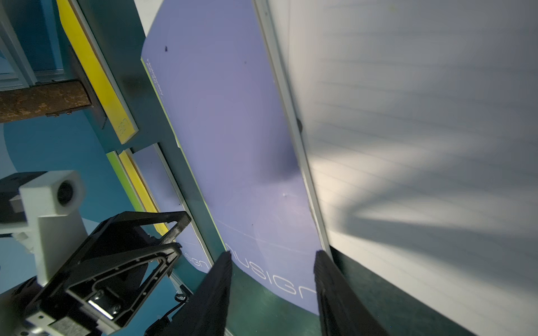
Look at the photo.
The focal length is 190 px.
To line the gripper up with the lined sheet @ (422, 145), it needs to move five centimetres right.
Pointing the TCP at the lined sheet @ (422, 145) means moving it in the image up.
